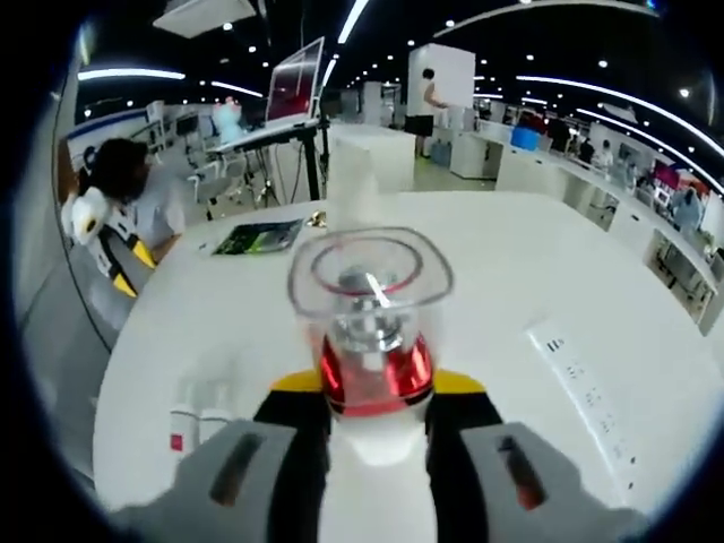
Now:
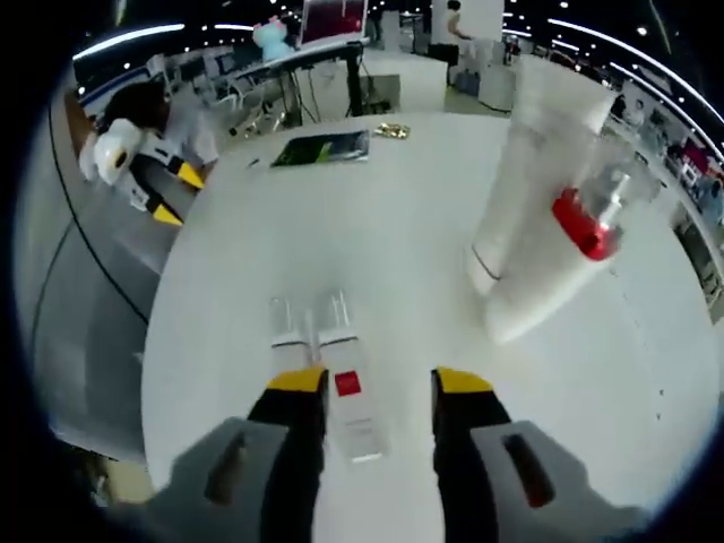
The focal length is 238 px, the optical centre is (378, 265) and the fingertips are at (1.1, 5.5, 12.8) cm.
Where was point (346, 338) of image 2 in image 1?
[217, 418]
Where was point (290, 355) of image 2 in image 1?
[181, 423]
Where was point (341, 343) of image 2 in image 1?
[213, 421]
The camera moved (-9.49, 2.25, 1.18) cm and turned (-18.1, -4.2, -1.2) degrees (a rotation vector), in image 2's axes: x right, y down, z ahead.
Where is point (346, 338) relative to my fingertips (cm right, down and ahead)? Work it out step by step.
In image 1: (217, 418)
Lens distortion: too large to triangulate
Estimated depth ~ 15.0 cm
Right of the camera ~ -2.1 cm
Down from the camera ~ 4.8 cm
From the fingertips = (right, down, depth) - fingertips = (-2.1, 4.8, 15.0) - (1.1, 5.5, 12.8) = (-3.2, -0.7, 2.2) cm
Is that point where the fingertips would close? no
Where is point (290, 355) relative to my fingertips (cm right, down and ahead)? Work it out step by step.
In image 1: (181, 423)
Lens distortion: too large to triangulate
Estimated depth ~ 14.3 cm
Right of the camera ~ -5.9 cm
Down from the camera ~ 6.1 cm
From the fingertips = (right, down, depth) - fingertips = (-5.9, 6.1, 14.3) - (1.1, 5.5, 12.8) = (-7.0, 0.6, 1.5) cm
Is that point where the fingertips would close? no
